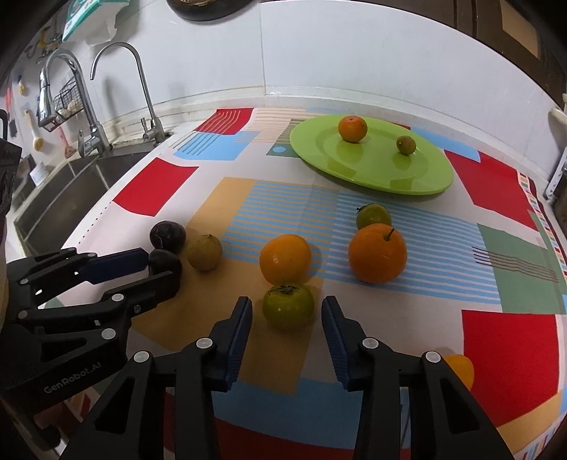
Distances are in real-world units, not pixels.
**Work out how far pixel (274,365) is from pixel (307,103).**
Roughly 0.397 meters in a straight line.

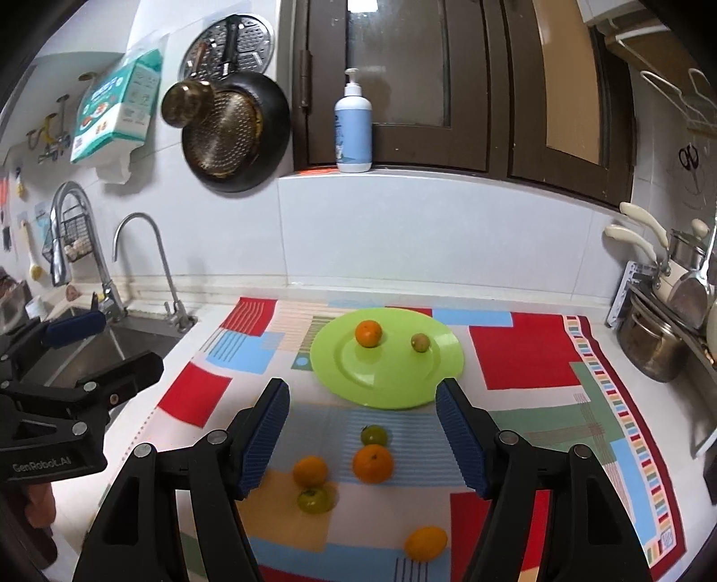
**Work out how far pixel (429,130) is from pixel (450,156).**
Roughly 0.063 meters in a straight line.

